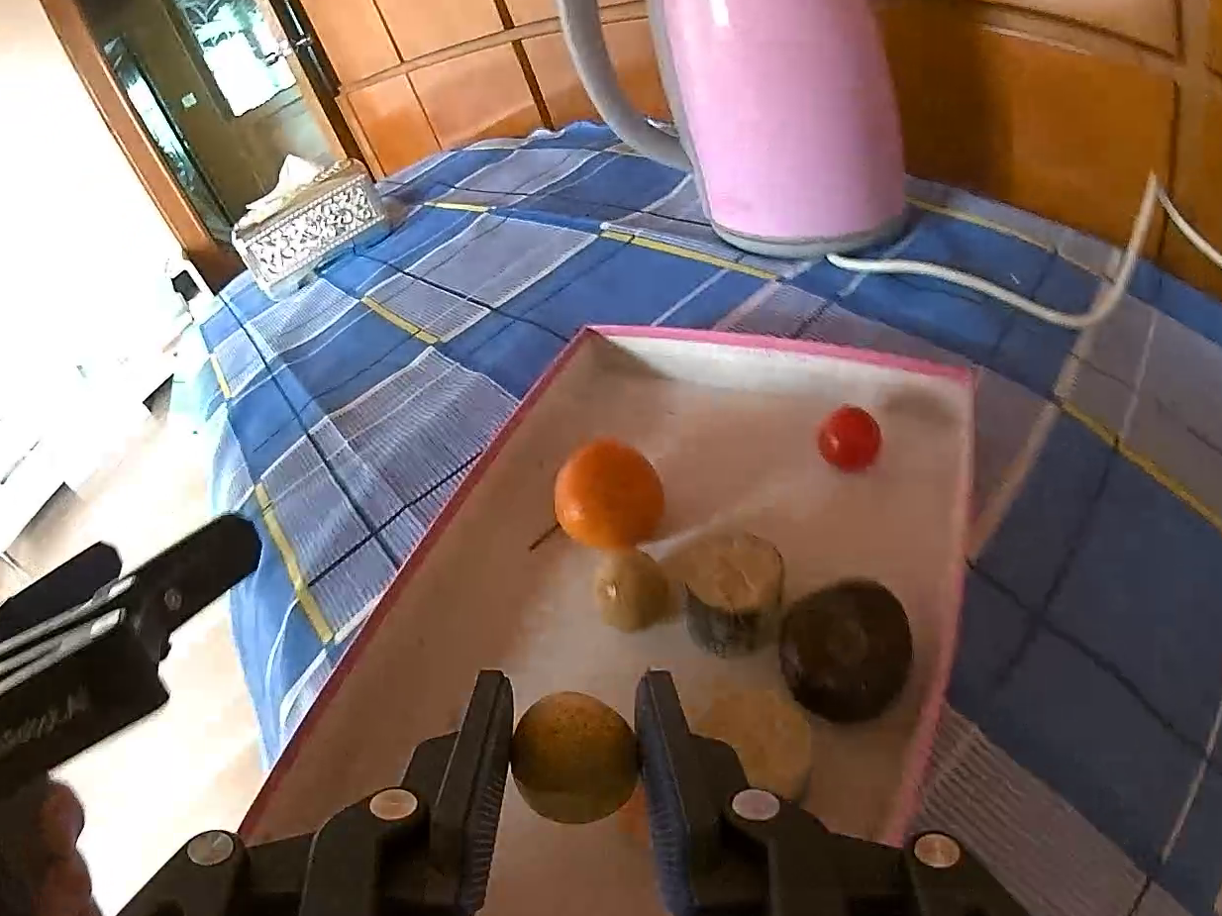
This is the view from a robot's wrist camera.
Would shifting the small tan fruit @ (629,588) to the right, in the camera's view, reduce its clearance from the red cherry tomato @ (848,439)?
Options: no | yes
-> yes
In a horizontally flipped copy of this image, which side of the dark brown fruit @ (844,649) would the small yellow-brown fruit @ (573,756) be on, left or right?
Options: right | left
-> right
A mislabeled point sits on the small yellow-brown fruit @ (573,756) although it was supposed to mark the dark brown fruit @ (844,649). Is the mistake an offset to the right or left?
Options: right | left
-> left
